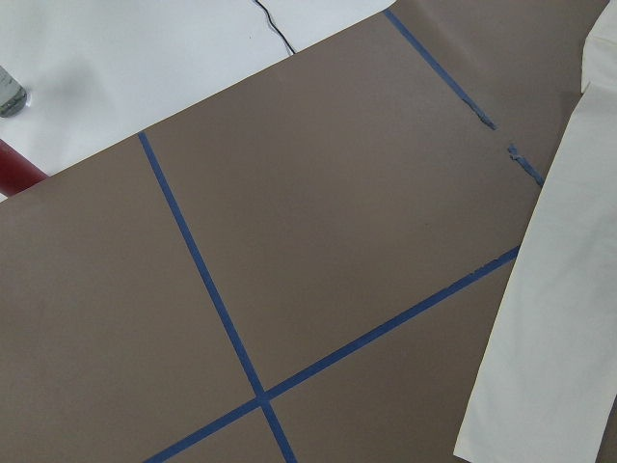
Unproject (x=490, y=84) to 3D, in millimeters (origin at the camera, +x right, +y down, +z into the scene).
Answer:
(240, -198, 594)

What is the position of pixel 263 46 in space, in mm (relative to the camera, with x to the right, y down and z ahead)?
(-81, -333, 797)

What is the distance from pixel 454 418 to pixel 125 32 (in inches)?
33.45

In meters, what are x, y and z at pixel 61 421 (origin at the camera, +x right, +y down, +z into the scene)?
(-0.270, 0.204, 0.487)

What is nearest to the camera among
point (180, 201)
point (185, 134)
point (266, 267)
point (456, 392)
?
point (456, 392)

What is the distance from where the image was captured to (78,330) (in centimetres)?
52.4

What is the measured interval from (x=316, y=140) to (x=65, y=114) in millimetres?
489

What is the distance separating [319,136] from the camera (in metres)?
0.592

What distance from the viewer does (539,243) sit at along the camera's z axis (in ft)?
1.656

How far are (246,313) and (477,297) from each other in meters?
0.257

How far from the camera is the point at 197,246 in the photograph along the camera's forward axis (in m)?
0.550

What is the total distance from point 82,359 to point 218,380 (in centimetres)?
16.3

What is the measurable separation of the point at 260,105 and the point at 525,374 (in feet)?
1.514

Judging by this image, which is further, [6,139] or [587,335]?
[6,139]

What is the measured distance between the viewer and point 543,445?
0.428 meters

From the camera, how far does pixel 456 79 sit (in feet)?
1.976

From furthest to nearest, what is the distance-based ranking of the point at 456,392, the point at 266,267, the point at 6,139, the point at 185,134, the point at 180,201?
the point at 6,139 → the point at 185,134 → the point at 180,201 → the point at 266,267 → the point at 456,392

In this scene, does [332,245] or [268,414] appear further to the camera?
[332,245]

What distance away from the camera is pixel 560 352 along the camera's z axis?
1.503ft

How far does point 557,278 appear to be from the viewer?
1.599 feet

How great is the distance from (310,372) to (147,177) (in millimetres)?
332

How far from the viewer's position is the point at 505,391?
1.476ft

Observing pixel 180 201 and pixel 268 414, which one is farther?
pixel 180 201
